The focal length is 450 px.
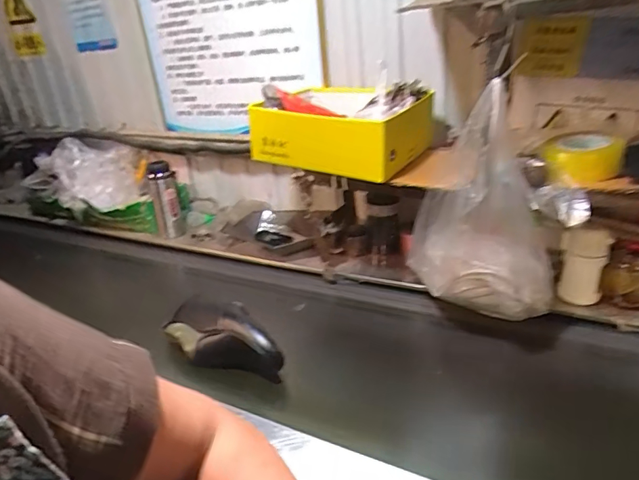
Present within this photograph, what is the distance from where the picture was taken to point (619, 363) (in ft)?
2.63

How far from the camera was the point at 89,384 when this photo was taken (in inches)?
9.83

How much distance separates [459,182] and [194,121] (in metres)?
0.90

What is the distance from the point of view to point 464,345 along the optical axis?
875 mm

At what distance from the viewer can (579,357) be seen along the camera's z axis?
0.83 metres

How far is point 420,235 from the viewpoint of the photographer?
101.5 cm

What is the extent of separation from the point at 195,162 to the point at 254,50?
0.46 m

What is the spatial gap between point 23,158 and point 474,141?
1.89m

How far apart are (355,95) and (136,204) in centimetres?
74.0

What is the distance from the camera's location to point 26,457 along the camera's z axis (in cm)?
19.0

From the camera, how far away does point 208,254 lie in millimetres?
1282

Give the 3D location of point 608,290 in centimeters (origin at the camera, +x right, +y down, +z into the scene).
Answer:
(59.0, 10.4, 93.2)

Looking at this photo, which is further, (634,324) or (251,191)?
(251,191)

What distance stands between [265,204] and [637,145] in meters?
0.95

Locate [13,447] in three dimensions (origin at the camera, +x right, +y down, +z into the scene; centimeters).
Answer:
(-12.4, 8.4, 18.3)

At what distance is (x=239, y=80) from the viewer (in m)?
1.26

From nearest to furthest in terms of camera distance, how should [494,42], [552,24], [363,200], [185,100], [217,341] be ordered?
[494,42] → [217,341] → [552,24] → [363,200] → [185,100]

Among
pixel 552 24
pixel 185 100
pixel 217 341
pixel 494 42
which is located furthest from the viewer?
pixel 185 100

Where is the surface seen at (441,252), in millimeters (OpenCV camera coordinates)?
(238, 25, 887)

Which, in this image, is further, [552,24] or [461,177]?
[552,24]

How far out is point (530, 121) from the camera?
1.11 m

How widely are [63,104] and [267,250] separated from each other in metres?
1.00

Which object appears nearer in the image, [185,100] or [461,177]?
[461,177]
